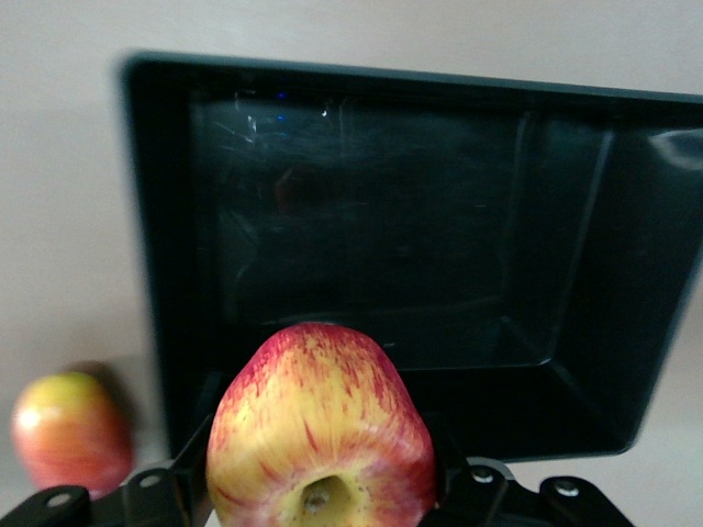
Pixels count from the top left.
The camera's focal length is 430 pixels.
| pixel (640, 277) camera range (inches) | 11.9 |
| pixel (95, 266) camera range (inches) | 12.0 |
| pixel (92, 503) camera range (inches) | 4.4 |
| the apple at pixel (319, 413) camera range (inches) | 4.4 |
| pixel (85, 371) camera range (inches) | 13.1 |
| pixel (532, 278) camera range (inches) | 14.1 |
